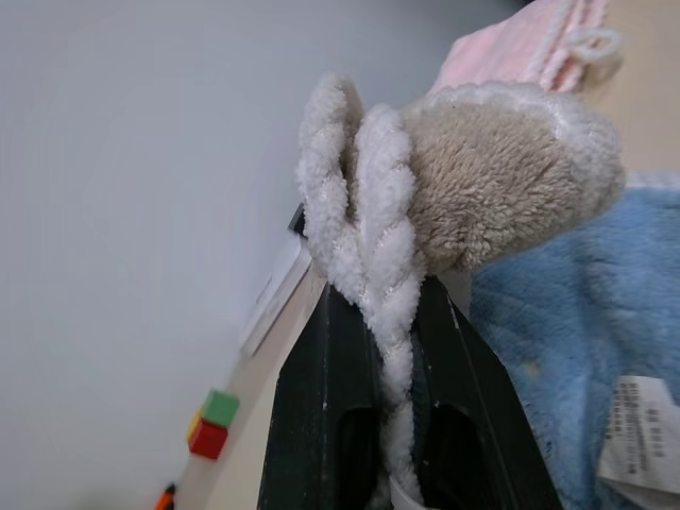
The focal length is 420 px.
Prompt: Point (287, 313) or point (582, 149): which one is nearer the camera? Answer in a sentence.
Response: Of point (287, 313) and point (582, 149), the shallower in depth is point (582, 149).

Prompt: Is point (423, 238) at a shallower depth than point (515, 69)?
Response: yep

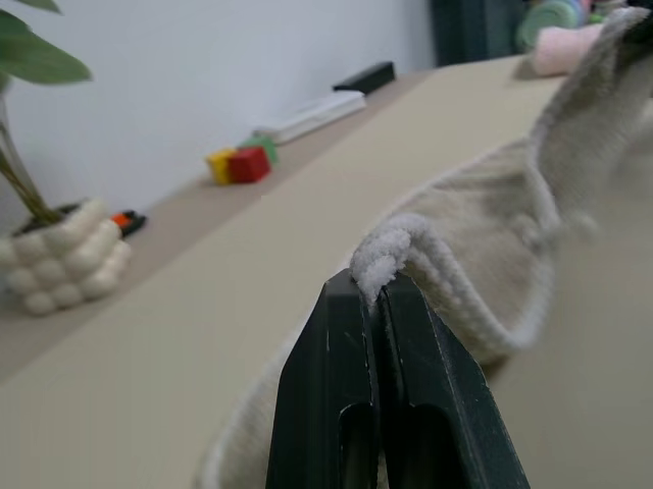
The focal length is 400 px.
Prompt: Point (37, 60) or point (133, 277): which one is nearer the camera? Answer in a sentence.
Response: Of point (37, 60) and point (133, 277), the shallower in depth is point (37, 60).

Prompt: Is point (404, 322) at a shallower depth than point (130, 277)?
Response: yep

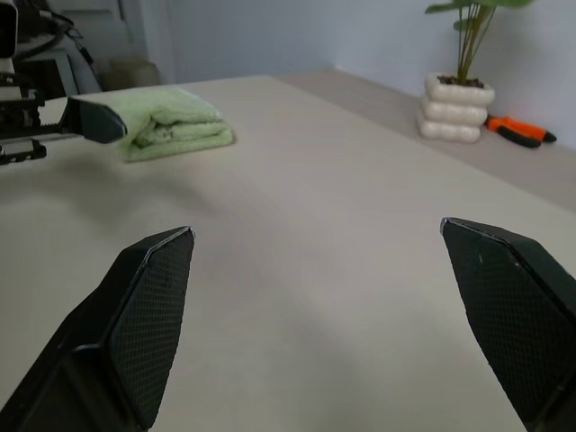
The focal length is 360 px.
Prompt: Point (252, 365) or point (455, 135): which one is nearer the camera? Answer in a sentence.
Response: Of point (252, 365) and point (455, 135), the shallower in depth is point (252, 365).

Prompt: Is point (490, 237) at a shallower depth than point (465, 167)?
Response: yep

